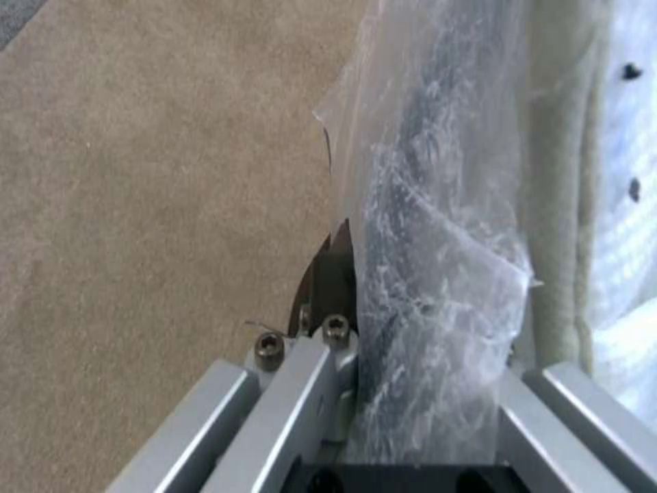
Can you tell how much farther the camera is from the point at (109, 81) than from the point at (165, 356)? Tell me briefly. -> Estimated 109 millimetres.
Please tell me the depth of the point at (347, 38) as seen from the camera. Answer in a sentence. -> The point at (347, 38) sits about 636 millimetres away.
i need the depth for the point at (238, 44)
Tell me briefly. -> About 561 millimetres from the camera.
Checking: how far is the point at (75, 69) from my camera right now? Answer in a sentence. -> That's 470 millimetres.
What's the depth to the point at (141, 330)? Tell me briefly. -> 370 millimetres, roughly.
Please report the distance between the lens and the point at (108, 229). Answer in a sentence. -> The depth is 401 millimetres.
